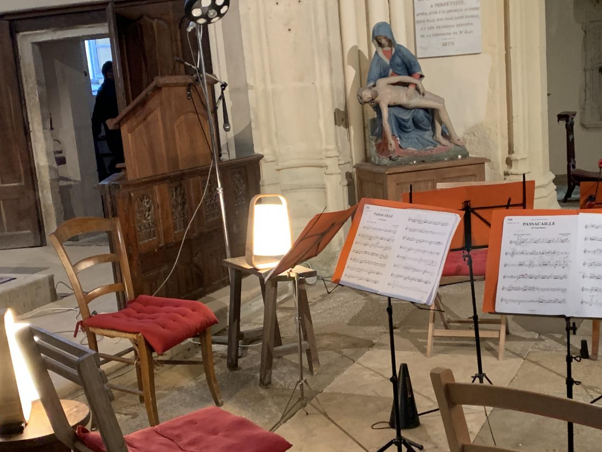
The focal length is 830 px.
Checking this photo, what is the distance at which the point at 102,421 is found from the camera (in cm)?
204

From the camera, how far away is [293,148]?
20.7 feet

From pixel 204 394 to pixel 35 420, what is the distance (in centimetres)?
133

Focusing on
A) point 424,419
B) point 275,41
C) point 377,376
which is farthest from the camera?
point 275,41

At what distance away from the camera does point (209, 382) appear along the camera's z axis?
383 cm

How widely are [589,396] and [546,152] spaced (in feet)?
11.3

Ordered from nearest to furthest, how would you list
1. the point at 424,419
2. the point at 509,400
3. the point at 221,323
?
the point at 509,400 < the point at 424,419 < the point at 221,323

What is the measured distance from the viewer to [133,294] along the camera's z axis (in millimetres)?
4113

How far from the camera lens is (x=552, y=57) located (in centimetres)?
1056

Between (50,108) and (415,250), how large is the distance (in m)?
6.67

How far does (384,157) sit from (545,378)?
229cm

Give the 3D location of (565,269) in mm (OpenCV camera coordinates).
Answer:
(790, 130, 2420)

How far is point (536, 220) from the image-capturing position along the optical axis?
99.1 inches

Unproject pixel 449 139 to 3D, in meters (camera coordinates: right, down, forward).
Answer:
(1.04, -0.60, 5.77)

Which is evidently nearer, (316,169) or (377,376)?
(377,376)

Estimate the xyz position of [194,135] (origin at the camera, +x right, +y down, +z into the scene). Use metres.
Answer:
(-0.65, -0.56, 5.25)

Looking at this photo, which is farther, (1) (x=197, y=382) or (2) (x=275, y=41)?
(2) (x=275, y=41)

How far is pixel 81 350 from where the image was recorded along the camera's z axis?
2100 millimetres

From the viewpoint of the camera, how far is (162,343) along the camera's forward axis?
3.52m

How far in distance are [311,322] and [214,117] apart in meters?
1.97

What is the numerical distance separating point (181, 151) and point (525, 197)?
7.63 ft

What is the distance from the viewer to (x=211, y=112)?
5.07 meters

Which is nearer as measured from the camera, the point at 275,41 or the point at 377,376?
the point at 377,376
